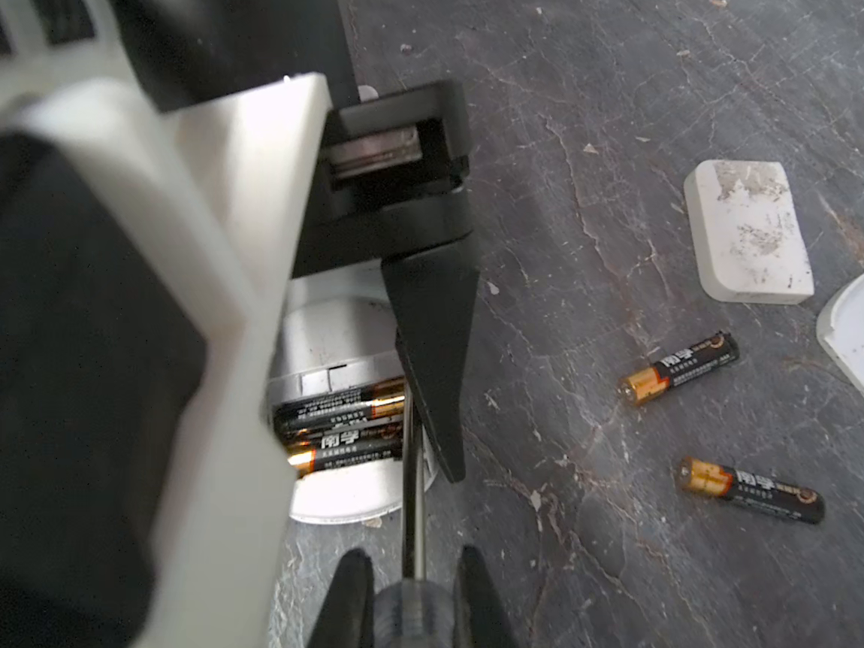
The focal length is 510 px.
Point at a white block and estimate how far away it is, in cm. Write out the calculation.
Pixel: (750, 246)
Edges: (734, 161), (760, 302)
Span in the image = √((760 − 734)² + (302 − 161)²) = 143 px
Physical span ≈ 5.6 cm
Distance from the camera = focal length × physical span / span in the image = 510 × 5.6 / 143 = 20.0 cm
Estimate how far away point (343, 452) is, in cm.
15.4
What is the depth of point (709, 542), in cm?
16.5
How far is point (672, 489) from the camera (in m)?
0.17
